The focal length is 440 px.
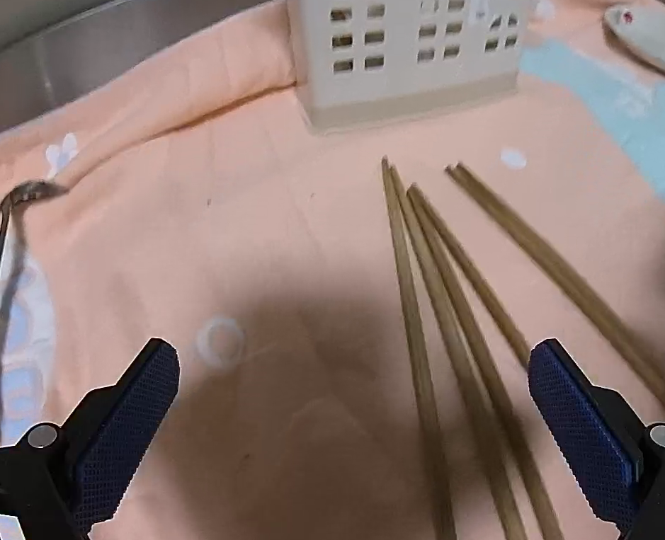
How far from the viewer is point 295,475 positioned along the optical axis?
6.70 inches

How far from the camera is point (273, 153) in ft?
0.98

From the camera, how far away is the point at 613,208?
9.75 inches

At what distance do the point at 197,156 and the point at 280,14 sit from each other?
139 millimetres

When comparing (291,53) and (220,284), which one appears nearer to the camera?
(220,284)

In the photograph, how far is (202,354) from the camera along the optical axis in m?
0.21

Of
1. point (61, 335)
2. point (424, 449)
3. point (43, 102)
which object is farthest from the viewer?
point (43, 102)

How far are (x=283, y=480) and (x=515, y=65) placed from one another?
0.35m

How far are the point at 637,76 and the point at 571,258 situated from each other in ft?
1.03

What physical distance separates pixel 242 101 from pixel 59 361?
0.822 feet

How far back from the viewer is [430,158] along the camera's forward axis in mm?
287

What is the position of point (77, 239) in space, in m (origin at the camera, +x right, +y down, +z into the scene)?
(-0.173, -0.016, 0.260)

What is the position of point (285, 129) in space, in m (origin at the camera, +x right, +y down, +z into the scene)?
(-0.036, -0.105, 0.316)

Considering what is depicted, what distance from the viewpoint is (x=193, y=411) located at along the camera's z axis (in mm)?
189

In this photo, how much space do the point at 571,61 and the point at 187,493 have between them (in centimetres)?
49.8

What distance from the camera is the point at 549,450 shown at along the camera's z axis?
0.17 metres

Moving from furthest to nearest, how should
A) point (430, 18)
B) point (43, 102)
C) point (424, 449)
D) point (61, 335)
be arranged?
1. point (43, 102)
2. point (430, 18)
3. point (61, 335)
4. point (424, 449)

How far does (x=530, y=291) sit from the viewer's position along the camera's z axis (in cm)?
21.7

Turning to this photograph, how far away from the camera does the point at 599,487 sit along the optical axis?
67mm

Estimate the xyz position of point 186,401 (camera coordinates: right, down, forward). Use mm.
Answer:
(-69, 63, 193)

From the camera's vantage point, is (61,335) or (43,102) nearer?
(61,335)

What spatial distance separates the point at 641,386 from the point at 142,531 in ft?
0.80
